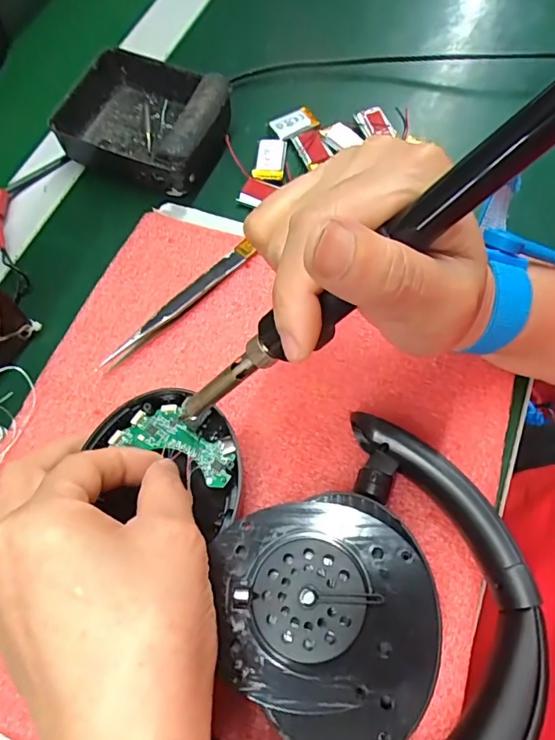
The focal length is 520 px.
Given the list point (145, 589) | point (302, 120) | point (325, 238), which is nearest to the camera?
point (325, 238)

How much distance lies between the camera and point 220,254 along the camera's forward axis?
299 mm

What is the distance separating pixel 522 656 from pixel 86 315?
0.255 meters

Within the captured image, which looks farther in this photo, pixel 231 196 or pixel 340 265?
pixel 231 196

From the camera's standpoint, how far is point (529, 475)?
405mm

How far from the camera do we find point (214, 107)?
0.313m

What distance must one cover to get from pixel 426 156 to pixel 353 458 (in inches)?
5.50

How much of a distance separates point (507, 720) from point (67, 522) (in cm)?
16.5

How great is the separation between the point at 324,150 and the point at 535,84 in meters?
0.172

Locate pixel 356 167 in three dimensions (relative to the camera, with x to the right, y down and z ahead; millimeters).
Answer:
(26, -67, 172)

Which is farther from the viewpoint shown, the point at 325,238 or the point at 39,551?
the point at 39,551

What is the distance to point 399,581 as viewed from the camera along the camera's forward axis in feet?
0.634

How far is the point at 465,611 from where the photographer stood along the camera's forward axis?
21.9cm

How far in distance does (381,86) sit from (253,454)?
0.293 meters

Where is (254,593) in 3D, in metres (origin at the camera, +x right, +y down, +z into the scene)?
(-0.009, 0.082, 0.191)

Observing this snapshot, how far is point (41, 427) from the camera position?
259mm

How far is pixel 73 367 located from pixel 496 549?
0.714 feet

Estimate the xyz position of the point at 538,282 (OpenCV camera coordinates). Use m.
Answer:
(0.112, -0.037, 0.221)

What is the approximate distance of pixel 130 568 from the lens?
15.3cm

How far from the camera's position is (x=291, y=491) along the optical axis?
0.243m

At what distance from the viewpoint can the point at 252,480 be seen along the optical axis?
24.6cm

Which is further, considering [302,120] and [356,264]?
[302,120]

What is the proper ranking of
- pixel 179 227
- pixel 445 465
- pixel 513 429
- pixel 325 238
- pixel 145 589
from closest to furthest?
1. pixel 325 238
2. pixel 145 589
3. pixel 445 465
4. pixel 513 429
5. pixel 179 227
